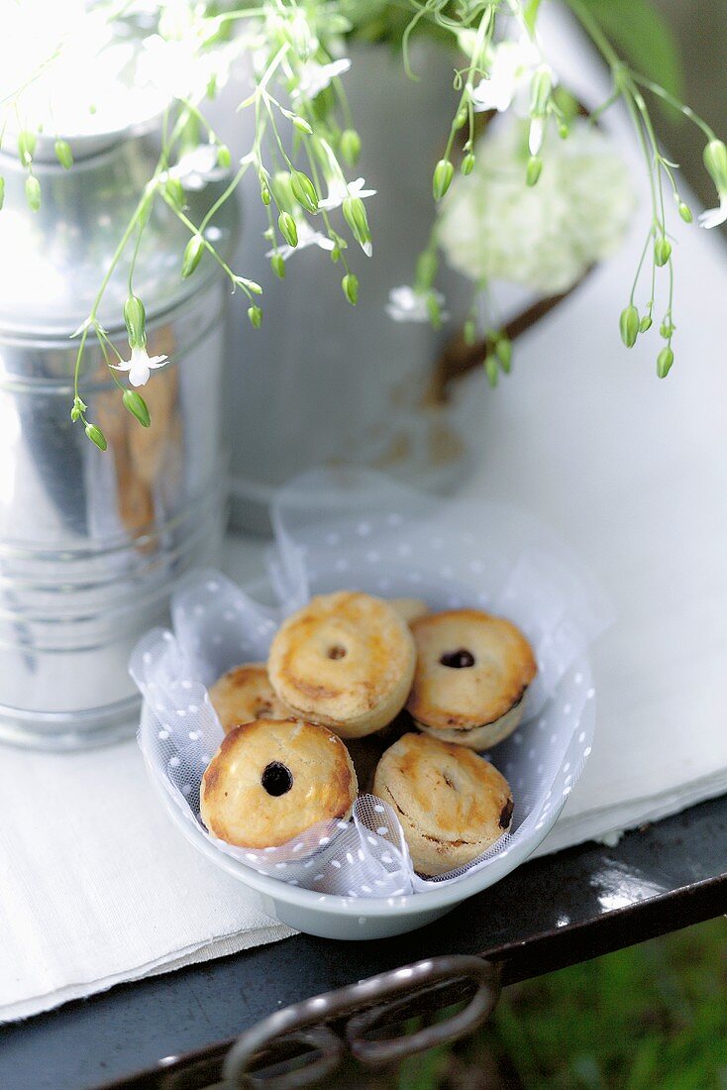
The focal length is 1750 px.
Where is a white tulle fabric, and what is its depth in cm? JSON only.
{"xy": [381, 565], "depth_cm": 78.5}
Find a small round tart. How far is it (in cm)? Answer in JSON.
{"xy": [275, 783], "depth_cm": 65.6}
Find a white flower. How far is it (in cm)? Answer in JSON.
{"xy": [540, 211], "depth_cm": 82.2}
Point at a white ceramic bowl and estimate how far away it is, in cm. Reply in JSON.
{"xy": [367, 909], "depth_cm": 64.1}
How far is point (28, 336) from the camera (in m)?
0.657
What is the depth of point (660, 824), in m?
0.763
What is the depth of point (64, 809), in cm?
74.9
